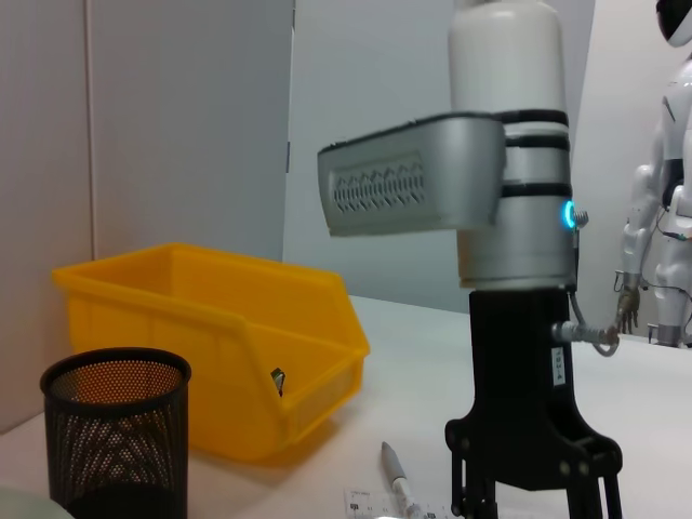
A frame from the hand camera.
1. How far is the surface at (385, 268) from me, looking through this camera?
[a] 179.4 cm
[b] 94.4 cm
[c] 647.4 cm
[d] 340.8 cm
[b] 94.4 cm
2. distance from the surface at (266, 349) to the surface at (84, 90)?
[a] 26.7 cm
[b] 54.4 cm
[a] 26.7 cm
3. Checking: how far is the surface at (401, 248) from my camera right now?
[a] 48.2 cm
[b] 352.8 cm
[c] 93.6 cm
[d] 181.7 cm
[c] 93.6 cm
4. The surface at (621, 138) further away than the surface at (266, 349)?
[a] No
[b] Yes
[b] Yes
